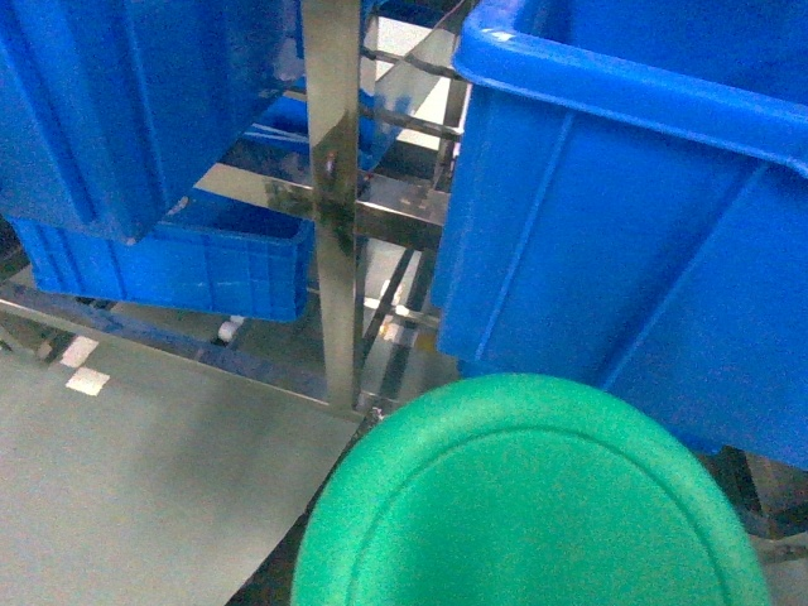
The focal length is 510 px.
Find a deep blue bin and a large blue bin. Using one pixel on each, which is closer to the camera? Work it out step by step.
Deep blue bin: at (229, 258), depth ≈ 74.1 cm
Large blue bin: at (624, 249), depth ≈ 21.0 cm
Depths: 21.0 < 74.1
Answer: large blue bin
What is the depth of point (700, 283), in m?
0.22
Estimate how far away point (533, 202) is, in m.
0.21
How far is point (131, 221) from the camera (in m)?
0.31
